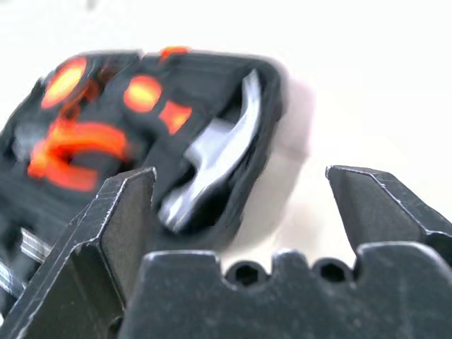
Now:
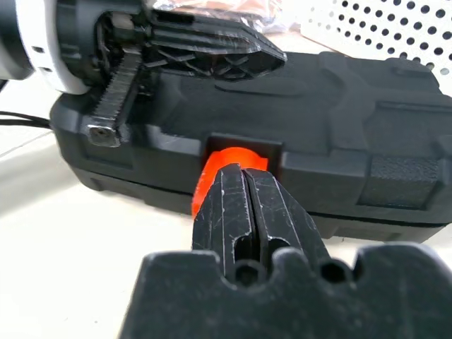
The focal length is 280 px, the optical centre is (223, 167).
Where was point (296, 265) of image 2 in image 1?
on the gripper
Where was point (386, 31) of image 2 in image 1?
out of view
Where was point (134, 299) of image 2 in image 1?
on the gripper
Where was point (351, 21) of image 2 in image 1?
out of view
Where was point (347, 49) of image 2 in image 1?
out of view
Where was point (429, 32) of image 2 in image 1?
out of view
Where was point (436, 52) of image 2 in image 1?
out of view
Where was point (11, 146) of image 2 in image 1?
out of view
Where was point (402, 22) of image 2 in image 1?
out of view
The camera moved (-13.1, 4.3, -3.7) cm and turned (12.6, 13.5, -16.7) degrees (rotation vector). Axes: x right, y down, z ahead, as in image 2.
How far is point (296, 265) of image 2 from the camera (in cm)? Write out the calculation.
Same point in image 1: it moves with the camera, so can't triangulate
Depth by eye ≈ 5.3 cm
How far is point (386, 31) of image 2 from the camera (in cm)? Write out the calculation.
Same point in image 1: out of view, so can't triangulate
Depth by eye ≈ 31.4 cm
